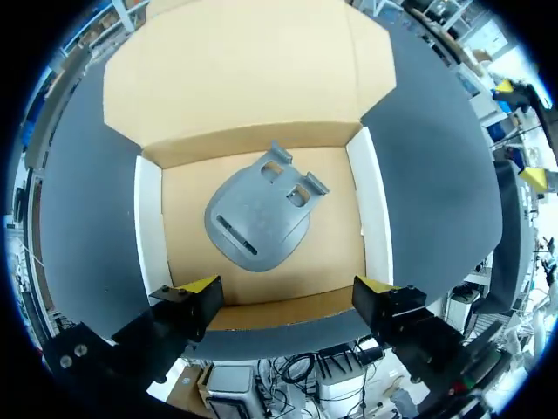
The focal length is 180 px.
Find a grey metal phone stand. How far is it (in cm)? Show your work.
Location: (259, 219)
Opposite edges: (225, 255), (298, 171)
Size in pixels = √((298 - 225)² + (255 - 171)²) = 111 px
Physical size ≈ 9.8 cm
Depth = focal length × physical size / size in pixels = 180 × 9.8 / 111 = 15.9 cm
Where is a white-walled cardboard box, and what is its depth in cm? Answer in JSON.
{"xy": [147, 230], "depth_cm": 12.5}
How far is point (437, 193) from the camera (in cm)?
18.8
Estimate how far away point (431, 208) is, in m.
0.185
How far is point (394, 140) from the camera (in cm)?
18.5
